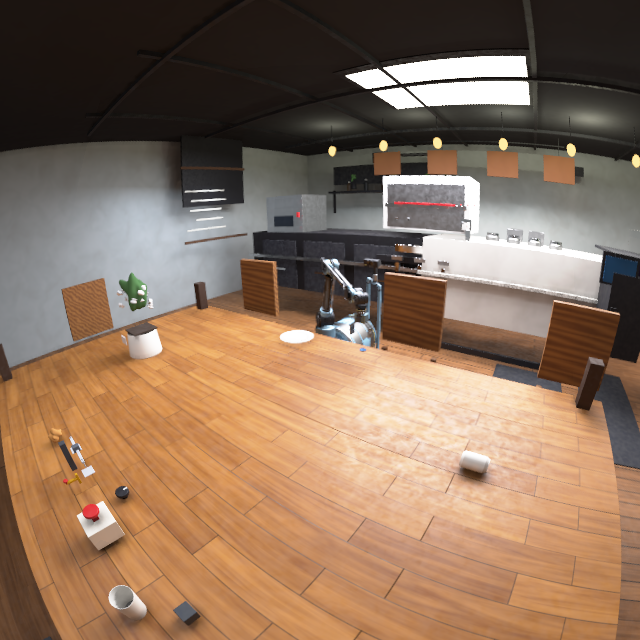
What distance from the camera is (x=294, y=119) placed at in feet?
15.064

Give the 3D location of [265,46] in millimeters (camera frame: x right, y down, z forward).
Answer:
(-476, -2386, 2103)

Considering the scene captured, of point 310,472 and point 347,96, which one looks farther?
point 347,96

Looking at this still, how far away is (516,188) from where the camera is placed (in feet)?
17.965

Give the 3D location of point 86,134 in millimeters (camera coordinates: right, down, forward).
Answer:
(-3500, -2780, 3421)

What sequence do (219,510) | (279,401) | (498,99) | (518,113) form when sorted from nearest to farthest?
(219,510) < (279,401) < (498,99) < (518,113)

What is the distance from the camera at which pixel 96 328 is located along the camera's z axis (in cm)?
280.3

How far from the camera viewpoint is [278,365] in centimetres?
205.8

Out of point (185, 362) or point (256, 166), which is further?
point (256, 166)

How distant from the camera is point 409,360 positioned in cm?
207.3

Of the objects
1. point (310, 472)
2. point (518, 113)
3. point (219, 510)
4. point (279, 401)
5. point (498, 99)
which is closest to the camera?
point (219, 510)

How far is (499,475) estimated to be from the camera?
41.67 inches

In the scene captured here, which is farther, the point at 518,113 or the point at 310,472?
the point at 518,113

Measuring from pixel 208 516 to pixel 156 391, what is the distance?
3.311 ft

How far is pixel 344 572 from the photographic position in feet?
2.474

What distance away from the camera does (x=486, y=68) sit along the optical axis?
7.095 ft

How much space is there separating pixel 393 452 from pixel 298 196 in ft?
14.300

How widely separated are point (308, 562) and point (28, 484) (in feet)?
4.127

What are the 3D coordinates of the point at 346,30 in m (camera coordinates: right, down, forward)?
(0.212, -2.320, 1.870)

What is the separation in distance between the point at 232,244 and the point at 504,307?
5620 mm

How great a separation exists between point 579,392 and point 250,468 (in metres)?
1.760

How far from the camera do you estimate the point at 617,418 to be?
217.9cm

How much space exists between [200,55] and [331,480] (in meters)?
3.322
